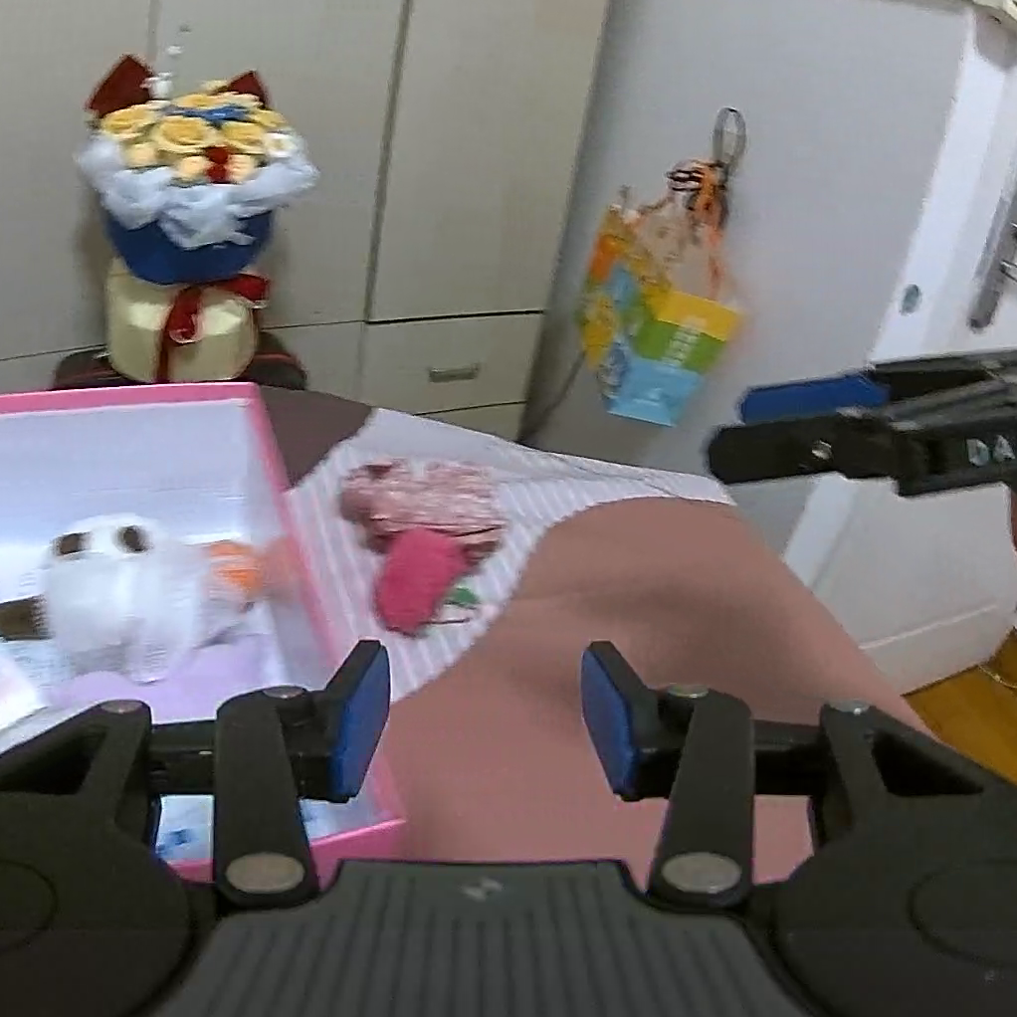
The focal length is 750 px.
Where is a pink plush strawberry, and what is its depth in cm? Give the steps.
Position in the image: (421, 578)
Opposite edges: (381, 623), (445, 534)
Apparent span = √((445 - 381)² + (623 - 534)²) = 110 px
Actual span ≈ 6.2 cm
Distance from the camera = focal length · actual span / apparent span = 750 · 6.2 / 110 = 42.3 cm
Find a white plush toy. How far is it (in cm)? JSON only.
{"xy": [122, 588], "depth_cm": 28.9}
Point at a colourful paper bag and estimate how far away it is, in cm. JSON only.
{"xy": [660, 339], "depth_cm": 89.0}
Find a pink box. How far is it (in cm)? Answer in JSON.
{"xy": [272, 459], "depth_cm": 35.7}
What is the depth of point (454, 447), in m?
0.654
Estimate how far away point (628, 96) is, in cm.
107.1
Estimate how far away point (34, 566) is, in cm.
39.4
